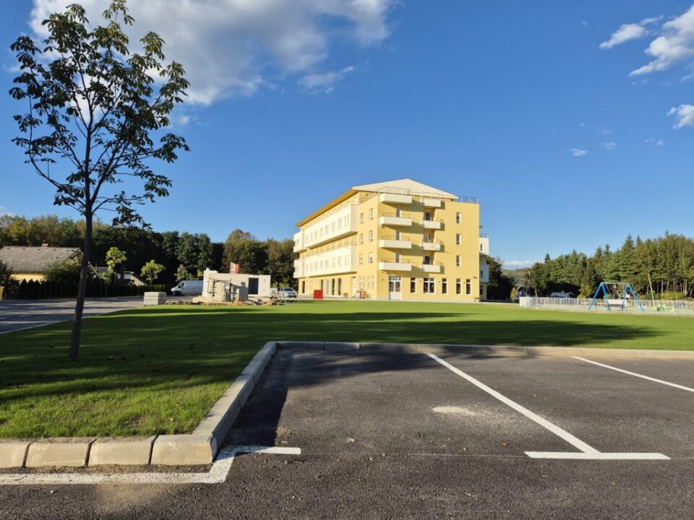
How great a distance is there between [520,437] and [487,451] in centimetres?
61

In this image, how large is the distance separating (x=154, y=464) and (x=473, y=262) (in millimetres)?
61604

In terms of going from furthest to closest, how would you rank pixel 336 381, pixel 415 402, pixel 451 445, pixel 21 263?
pixel 21 263 > pixel 336 381 > pixel 415 402 > pixel 451 445

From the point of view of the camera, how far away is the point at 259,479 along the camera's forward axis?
3396 millimetres

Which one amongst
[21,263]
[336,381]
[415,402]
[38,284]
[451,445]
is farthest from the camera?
[21,263]

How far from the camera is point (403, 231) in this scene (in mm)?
60500

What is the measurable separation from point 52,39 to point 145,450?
7026 millimetres

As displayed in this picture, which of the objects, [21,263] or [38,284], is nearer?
[38,284]

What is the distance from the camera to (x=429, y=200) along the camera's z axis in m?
60.7

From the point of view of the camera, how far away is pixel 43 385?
5.44 meters

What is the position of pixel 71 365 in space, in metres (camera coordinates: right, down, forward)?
(-4.01, 1.53, 6.71)

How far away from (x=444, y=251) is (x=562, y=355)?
52096mm

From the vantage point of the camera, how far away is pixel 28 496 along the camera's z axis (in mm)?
3084

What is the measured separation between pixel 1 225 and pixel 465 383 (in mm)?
84614

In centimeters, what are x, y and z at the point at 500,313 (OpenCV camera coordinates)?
(956, 331, 2866)

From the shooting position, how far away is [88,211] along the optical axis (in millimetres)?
7668

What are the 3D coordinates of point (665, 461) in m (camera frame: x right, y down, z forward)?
(2.72, 1.72, 3.93)

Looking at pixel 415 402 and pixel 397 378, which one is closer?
pixel 415 402

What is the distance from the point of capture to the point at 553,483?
11.3 ft

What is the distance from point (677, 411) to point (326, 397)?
4286 millimetres

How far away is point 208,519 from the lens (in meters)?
2.81

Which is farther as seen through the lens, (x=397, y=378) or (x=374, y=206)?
(x=374, y=206)

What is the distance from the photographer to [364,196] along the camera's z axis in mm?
64750
